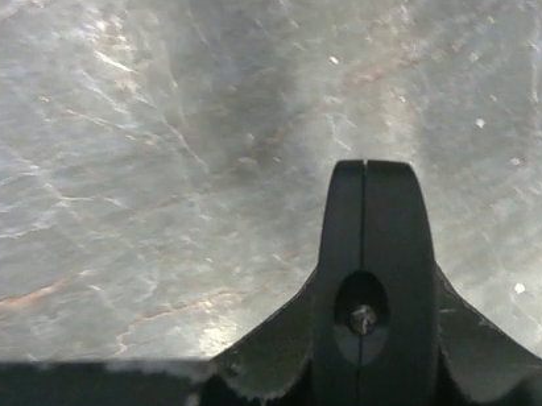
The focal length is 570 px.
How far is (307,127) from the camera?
0.201 m

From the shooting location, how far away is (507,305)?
0.860ft

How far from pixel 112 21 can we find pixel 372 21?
7.8 centimetres

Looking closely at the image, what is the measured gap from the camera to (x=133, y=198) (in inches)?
8.32

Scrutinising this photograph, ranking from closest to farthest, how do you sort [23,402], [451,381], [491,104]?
[23,402], [451,381], [491,104]

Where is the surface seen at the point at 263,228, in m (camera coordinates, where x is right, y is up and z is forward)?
(-0.002, -0.010, 0.224)

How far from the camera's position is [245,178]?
0.690ft

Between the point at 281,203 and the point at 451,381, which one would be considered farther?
the point at 281,203

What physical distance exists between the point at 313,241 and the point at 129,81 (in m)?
0.091

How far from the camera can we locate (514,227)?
0.235 meters

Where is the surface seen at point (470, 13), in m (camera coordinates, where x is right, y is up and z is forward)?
(0.067, 0.064, 0.181)

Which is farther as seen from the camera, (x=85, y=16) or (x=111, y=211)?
(x=111, y=211)

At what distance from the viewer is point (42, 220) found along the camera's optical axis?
0.700 feet

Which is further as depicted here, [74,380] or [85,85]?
[85,85]

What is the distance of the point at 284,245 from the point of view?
0.229 meters

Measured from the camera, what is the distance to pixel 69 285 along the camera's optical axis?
0.755ft

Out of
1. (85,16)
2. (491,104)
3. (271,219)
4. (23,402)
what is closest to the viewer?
(23,402)

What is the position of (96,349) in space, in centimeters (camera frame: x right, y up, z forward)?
(-6.8, -5.9, 25.0)

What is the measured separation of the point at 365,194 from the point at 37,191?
16.9cm

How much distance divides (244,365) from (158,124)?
0.130 m

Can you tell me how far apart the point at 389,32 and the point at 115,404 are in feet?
0.557

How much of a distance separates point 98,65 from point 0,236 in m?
0.073

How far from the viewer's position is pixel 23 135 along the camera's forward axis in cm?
19.5
